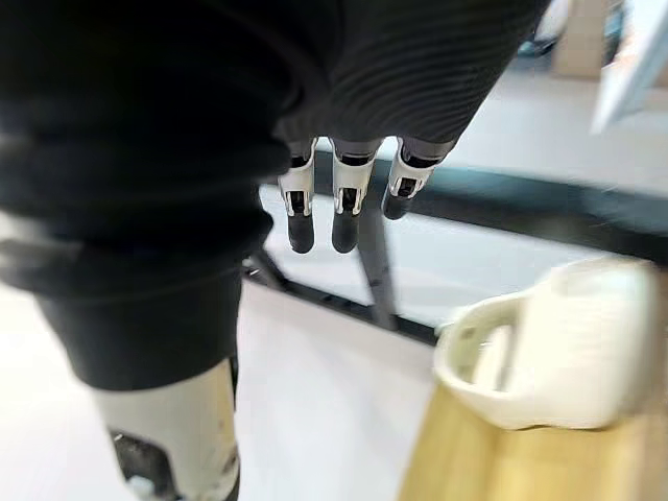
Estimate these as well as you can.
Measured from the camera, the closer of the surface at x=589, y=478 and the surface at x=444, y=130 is the surface at x=444, y=130.
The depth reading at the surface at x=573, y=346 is 163 millimeters.
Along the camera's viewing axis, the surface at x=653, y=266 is 157 millimeters out.
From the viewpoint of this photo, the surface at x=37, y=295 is 43 millimeters away.
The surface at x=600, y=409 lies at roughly 155 millimeters from the camera.
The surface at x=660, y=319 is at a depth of 148 millimeters.
